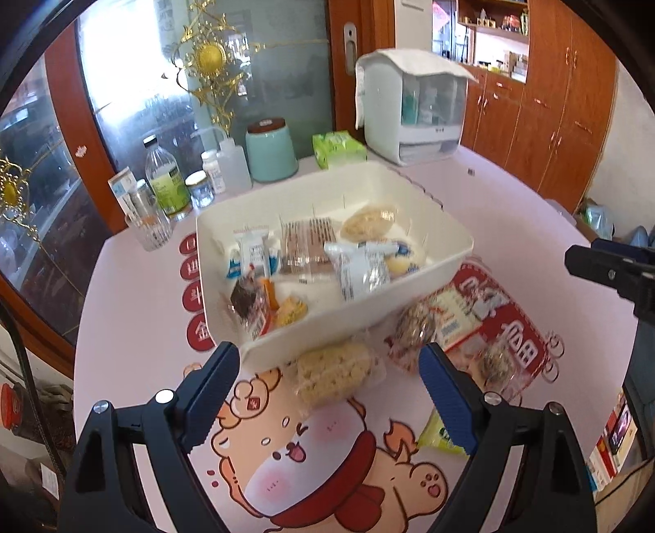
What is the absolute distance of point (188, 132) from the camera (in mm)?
460

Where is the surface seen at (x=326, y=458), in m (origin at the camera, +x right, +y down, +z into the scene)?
(0.000, 0.184, 0.210)

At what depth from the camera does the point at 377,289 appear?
23.4 cm

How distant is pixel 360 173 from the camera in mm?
413

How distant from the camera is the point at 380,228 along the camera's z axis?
38.0 cm

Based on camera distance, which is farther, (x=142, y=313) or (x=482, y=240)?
(x=482, y=240)

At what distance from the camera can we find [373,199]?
0.451 m

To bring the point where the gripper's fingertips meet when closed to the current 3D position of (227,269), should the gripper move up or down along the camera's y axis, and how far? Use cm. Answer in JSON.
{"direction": "up", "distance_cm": 4.9}

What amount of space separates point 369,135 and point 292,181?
35.0 centimetres

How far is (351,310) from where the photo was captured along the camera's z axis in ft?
0.783

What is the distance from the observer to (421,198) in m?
0.335

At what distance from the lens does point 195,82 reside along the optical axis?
379 millimetres

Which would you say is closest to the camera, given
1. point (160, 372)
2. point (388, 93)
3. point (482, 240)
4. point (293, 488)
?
point (293, 488)

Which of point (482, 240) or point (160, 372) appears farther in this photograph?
point (482, 240)

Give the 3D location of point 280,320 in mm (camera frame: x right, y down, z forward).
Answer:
(-54, 51, 297)

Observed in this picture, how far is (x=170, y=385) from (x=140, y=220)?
15.24 inches

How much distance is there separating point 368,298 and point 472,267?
0.766 ft

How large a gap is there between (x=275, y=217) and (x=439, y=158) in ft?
1.654

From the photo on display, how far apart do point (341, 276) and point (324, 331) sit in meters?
0.070

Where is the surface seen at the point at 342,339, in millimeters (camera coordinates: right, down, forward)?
(19, 71, 283)

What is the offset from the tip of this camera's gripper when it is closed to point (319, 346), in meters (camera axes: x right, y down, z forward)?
(-0.006, 0.041, 0.140)

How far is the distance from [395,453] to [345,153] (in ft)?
1.799

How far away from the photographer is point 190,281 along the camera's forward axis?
37.4cm

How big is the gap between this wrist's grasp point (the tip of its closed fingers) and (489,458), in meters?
0.099

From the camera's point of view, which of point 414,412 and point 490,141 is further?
point 490,141

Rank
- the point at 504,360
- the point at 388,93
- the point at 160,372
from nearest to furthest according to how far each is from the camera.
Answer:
1. the point at 504,360
2. the point at 160,372
3. the point at 388,93

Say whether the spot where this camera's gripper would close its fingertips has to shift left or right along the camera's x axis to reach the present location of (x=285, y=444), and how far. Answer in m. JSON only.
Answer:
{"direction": "left", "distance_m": 0.042}
